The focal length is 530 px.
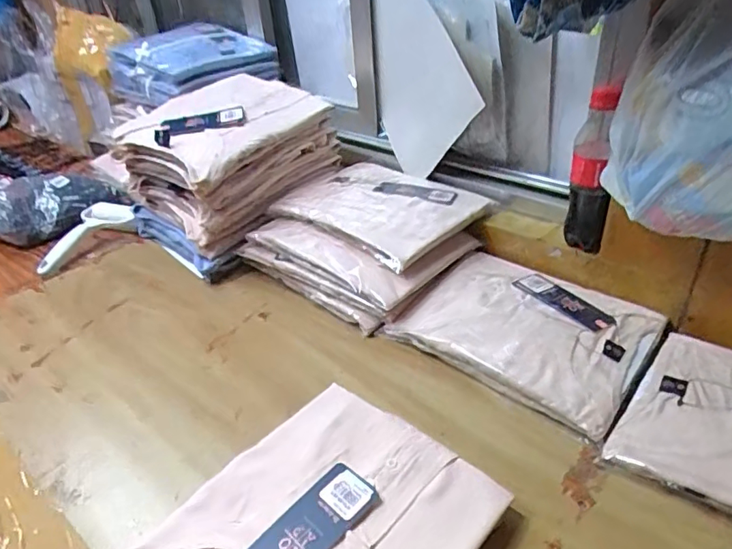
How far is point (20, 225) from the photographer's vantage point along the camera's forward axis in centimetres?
91.0

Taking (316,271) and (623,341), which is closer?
(623,341)

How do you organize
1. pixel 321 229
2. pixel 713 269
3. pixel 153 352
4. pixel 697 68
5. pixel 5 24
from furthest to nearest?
pixel 5 24 > pixel 321 229 > pixel 153 352 > pixel 713 269 > pixel 697 68

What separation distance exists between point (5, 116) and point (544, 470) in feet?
5.561

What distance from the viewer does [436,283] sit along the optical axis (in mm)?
682

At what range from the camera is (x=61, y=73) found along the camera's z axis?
1.170 m

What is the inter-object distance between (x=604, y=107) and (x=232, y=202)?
47.8 centimetres

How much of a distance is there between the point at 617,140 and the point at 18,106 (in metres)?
1.577

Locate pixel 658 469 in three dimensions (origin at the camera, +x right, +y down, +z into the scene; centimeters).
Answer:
(25.1, 16.8, 45.9)

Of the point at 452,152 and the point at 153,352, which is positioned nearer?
the point at 153,352

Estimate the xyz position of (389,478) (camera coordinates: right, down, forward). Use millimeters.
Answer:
(20, 172, 451)

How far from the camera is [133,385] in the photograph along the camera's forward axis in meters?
0.602

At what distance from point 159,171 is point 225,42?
1.242 feet

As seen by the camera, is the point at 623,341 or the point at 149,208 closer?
the point at 623,341

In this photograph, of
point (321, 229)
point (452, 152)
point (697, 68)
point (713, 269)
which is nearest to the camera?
point (697, 68)

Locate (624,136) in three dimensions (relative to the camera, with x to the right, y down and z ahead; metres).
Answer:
(0.245, -0.131, 0.506)

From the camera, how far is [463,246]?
28.75 inches

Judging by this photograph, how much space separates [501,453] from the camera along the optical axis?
0.507 meters

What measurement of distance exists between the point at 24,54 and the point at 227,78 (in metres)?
0.746

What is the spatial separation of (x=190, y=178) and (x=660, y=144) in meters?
0.537

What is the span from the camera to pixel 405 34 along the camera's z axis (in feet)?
2.656

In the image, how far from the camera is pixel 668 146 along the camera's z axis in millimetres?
462

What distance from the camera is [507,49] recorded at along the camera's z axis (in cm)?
68.0
